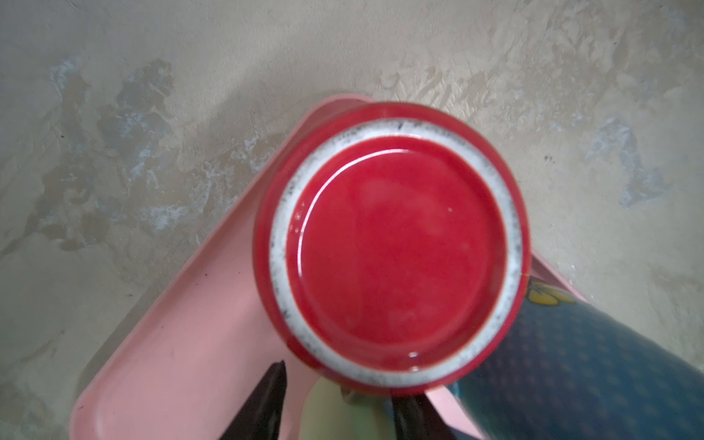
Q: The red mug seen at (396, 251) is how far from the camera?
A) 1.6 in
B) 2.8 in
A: B) 2.8 in
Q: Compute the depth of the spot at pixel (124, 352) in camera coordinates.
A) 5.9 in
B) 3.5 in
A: A) 5.9 in
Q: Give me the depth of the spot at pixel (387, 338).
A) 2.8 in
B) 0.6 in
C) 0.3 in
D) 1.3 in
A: A) 2.8 in
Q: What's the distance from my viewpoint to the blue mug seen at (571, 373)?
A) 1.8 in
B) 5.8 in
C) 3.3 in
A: C) 3.3 in
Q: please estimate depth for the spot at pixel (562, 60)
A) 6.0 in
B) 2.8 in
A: A) 6.0 in
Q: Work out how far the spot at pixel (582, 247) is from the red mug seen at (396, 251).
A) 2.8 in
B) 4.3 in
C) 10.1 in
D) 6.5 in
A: D) 6.5 in
